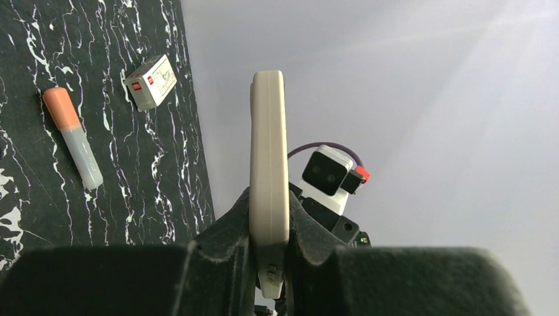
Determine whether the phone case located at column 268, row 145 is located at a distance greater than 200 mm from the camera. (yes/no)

No.

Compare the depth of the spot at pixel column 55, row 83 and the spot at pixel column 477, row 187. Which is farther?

The spot at pixel column 477, row 187.

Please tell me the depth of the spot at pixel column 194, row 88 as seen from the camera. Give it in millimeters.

759 mm.

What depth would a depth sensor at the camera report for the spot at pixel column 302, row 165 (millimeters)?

750 mm.

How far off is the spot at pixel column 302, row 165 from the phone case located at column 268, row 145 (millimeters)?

656 mm.

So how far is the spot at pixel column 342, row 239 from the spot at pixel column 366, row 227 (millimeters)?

510 mm.

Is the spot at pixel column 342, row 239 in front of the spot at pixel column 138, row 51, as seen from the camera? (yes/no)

Yes.

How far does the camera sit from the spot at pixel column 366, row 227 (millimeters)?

732 mm.

